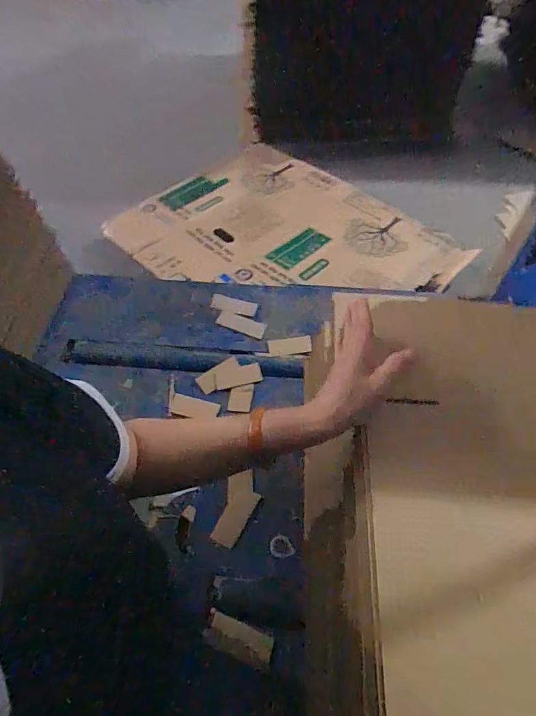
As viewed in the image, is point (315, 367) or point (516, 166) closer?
point (315, 367)

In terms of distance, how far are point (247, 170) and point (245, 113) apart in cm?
21.6

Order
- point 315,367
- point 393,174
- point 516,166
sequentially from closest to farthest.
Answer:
point 315,367, point 516,166, point 393,174

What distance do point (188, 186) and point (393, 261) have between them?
886mm

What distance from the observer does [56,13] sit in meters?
1.20

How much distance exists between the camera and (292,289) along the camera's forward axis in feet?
2.63

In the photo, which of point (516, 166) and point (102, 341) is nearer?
point (102, 341)

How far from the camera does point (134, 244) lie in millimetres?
1649

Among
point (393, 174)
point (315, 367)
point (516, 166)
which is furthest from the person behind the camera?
point (393, 174)

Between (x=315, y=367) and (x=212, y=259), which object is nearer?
(x=315, y=367)

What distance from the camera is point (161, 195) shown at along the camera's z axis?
172.9 centimetres

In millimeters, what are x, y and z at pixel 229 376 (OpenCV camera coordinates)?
(-64, 31, 705)

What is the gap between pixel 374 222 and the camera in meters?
1.68

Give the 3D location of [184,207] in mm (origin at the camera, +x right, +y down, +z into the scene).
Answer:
(-347, -625, 1749)

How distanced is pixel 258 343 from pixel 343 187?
1.23 meters

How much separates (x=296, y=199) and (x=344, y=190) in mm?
200

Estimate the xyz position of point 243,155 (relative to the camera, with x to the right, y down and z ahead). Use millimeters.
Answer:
(-100, -810, 1688)

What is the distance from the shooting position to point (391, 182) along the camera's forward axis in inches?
68.83

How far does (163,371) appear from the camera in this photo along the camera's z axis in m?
0.71

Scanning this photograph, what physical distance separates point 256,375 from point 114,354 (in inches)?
9.75

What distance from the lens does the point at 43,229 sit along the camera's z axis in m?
1.12

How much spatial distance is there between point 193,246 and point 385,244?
76.0 cm

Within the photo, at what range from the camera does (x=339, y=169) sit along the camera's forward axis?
6.061 feet
